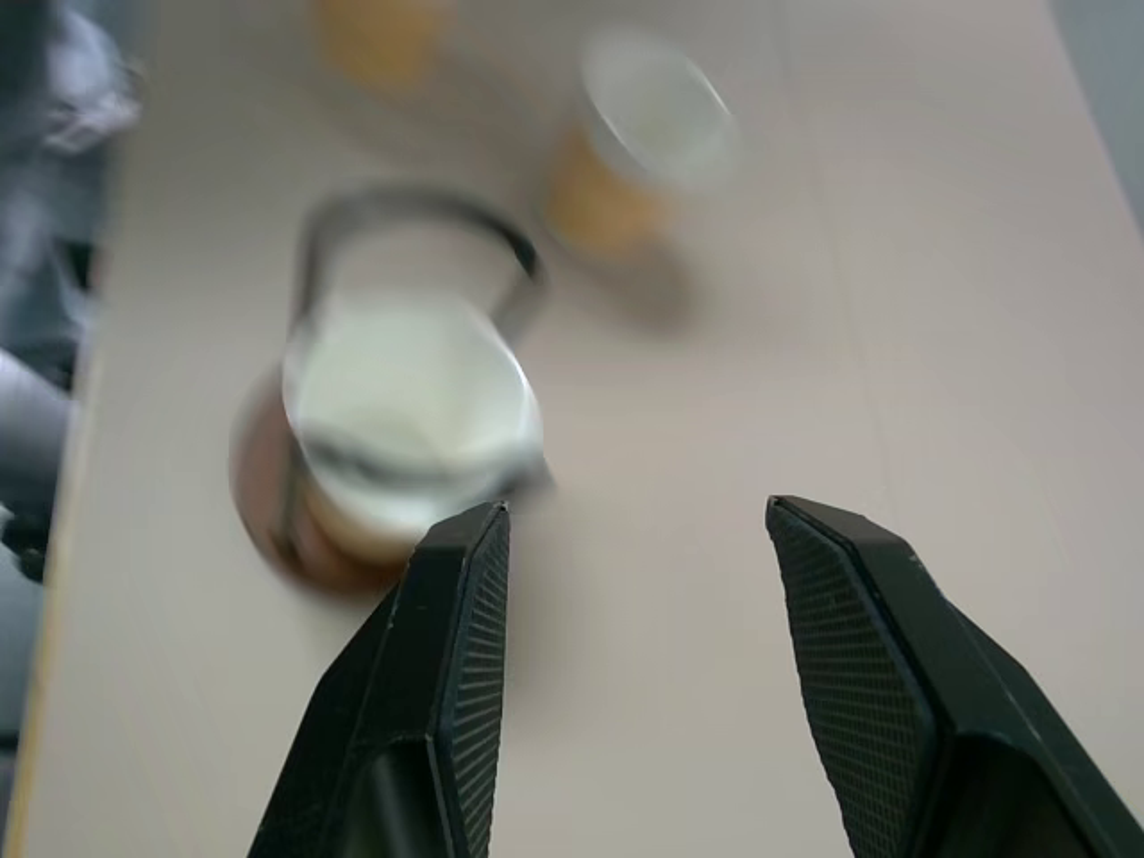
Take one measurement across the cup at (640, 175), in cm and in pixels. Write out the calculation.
True size ≈ 10.0 cm
Endpoints: (619, 255), (674, 48)
Size in pixels = √((674 − 619)² + (255 − 48)²) = 214 px
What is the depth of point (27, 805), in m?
0.215
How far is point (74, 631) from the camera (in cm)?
23.3
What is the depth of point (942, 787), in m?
0.061
